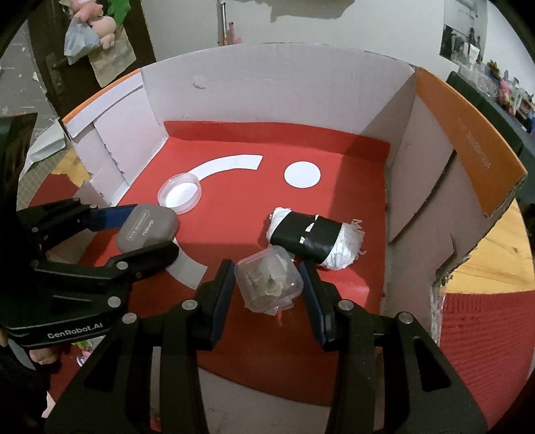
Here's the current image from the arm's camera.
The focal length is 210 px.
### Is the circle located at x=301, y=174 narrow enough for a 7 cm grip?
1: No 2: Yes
2

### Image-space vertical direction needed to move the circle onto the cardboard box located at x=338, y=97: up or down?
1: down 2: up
2

